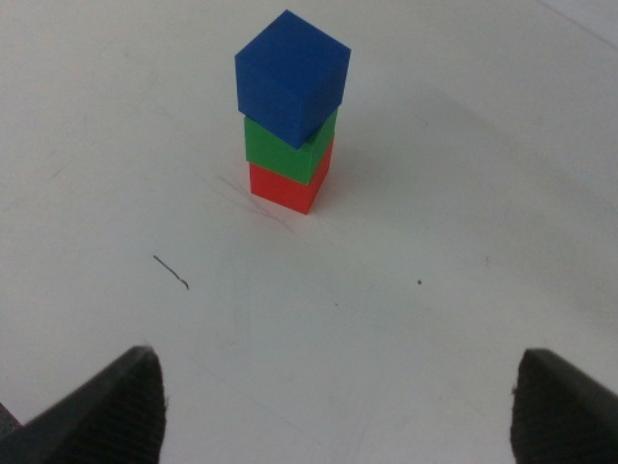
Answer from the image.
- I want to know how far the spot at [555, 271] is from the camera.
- 46.6 cm
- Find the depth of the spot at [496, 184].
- 50.0 cm
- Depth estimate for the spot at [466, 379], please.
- 41.6 cm
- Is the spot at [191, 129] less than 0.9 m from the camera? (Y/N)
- Y
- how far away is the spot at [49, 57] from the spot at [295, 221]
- 26.9 cm
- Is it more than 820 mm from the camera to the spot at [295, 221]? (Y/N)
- N
